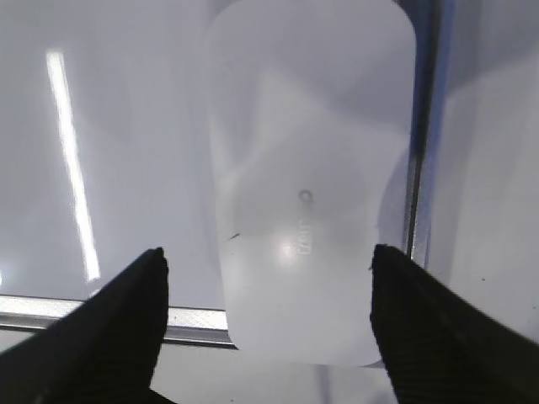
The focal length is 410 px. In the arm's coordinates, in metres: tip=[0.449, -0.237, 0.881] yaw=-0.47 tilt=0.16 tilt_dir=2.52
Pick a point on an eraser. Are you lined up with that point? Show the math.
Eraser: at (307, 186)
Going straight down, the gripper lands at: (276, 235)
Gap right in the picture ≈ 0.010 m
Gap up in the picture ≈ 0.018 m
Picture right, in the arm's axes = (cos(yaw), sin(yaw)) = (cos(-0.47), sin(-0.47)) = (0.892, -0.453)
Picture up, in the arm's axes = (-sin(yaw), cos(yaw)) = (0.453, 0.892)
Move = gap right × picture right + gap up × picture up = 0.010 × (0.892, -0.453) + 0.018 × (0.453, 0.892) = (0.017, 0.012) m
New position = tip + move = (0.449, -0.237) + (0.017, 0.012) = (0.466, -0.225) m
Distance to move = √(0.017² + 0.012²) = 0.021 m
Lined up (within 0.02 m)? 0.021 ≥ 0.02, so no
